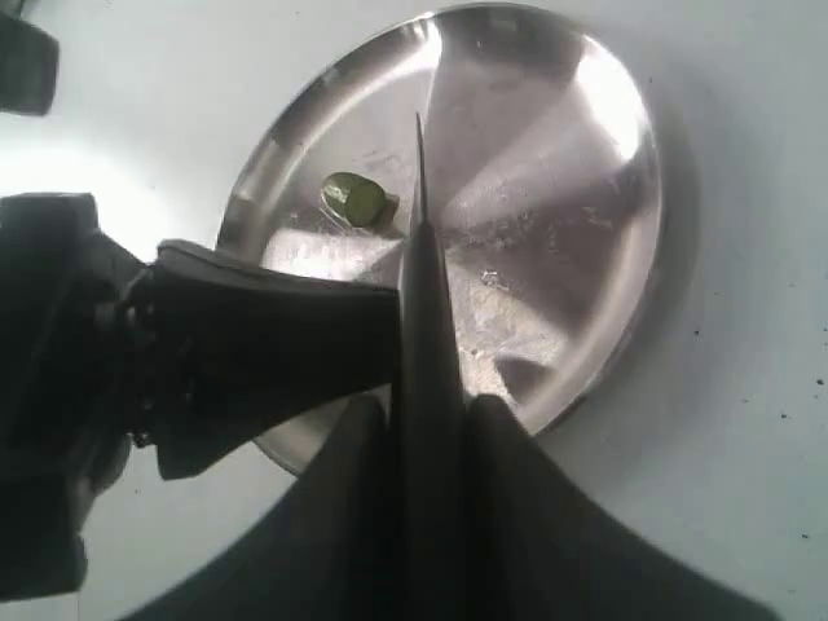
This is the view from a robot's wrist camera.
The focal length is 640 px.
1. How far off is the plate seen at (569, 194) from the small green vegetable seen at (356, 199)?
112 millimeters
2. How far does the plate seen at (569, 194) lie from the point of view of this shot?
294 millimeters
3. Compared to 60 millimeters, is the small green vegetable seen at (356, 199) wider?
No
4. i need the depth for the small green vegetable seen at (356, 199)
339 millimeters
